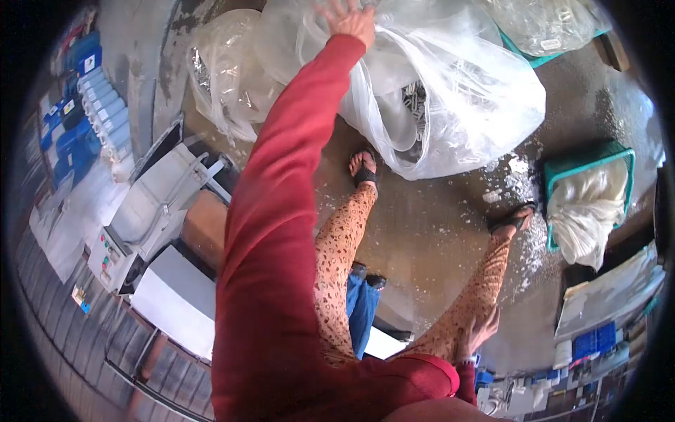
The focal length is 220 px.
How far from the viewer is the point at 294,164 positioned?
0.652ft

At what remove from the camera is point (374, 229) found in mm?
1018

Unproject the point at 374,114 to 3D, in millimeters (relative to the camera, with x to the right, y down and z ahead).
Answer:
(75, -233, 459)

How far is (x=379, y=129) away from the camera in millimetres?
486

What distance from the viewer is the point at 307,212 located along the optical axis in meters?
0.176

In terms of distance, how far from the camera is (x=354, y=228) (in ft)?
1.899

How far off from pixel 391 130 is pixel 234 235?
0.536 metres

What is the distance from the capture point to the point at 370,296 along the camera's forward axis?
1232mm

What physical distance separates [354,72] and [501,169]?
55.2 cm

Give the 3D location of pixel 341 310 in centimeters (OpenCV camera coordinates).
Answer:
(-0.2, 21.9, 46.4)

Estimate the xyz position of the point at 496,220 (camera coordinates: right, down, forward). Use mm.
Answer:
(611, 22, 697)

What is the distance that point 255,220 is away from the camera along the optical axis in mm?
157

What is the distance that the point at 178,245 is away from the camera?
106.2cm

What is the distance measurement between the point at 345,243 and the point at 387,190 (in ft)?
1.272

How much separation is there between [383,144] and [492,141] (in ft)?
1.026

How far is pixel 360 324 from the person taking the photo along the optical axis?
105.9cm
